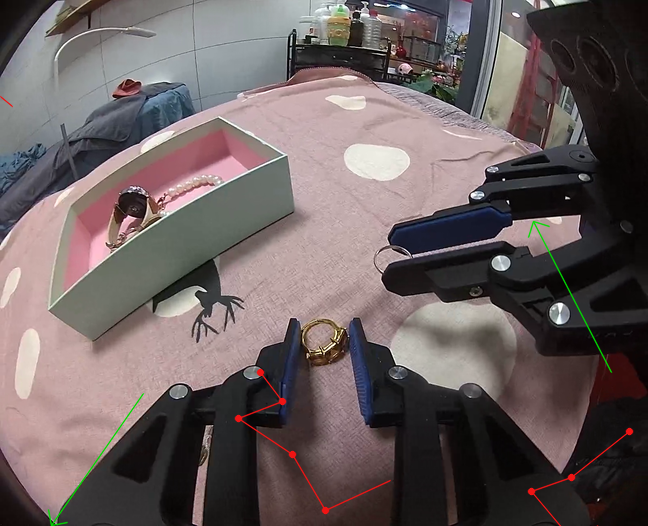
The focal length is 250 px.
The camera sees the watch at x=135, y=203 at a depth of 0.18 m.
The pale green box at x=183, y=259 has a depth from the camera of 0.15 m.
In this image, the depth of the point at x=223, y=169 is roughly 0.24 m.
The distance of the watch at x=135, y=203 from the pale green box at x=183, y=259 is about 0.10 m.
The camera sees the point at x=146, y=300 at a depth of 0.14 m.
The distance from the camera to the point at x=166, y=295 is 0.15 m.
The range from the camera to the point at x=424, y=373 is 0.10 m.
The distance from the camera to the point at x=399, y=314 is 0.13 m.
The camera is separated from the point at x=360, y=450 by 0.09 m.
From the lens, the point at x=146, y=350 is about 0.12 m away.
